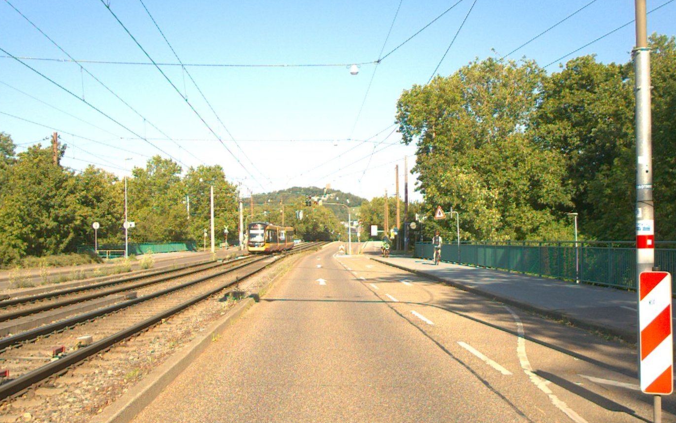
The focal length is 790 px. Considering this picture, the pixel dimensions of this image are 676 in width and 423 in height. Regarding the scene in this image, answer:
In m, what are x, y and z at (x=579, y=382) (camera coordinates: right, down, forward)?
(2.74, 1.84, 8.92)

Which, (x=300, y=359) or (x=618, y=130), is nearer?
(x=300, y=359)

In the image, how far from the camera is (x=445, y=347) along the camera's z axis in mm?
11876

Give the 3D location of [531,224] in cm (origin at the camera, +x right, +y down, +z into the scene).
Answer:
(1622, 106, 6631)

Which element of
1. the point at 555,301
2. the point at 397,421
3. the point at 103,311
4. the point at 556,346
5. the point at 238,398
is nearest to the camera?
the point at 397,421

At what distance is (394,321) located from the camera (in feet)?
51.6

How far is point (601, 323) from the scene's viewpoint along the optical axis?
14635 mm

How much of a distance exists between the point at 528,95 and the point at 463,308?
5649 cm

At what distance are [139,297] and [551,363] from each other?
15615mm

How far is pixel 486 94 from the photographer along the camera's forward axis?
248ft

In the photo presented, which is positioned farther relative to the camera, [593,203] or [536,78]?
[536,78]

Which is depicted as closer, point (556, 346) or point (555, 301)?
point (556, 346)

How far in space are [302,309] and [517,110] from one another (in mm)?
54775

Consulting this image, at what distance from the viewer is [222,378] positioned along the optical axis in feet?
29.3

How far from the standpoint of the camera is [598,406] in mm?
7326

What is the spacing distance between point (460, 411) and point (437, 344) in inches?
198

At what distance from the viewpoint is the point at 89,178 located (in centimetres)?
7460

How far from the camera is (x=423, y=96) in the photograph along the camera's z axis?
6871cm

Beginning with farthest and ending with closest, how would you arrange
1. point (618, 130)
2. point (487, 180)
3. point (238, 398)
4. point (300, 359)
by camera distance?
point (487, 180) > point (618, 130) > point (300, 359) > point (238, 398)

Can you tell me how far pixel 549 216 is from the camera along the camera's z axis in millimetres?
67301

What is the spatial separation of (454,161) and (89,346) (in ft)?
194

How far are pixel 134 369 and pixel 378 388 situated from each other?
2968mm

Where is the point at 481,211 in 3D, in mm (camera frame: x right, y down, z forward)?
(10601, -29, 58380)
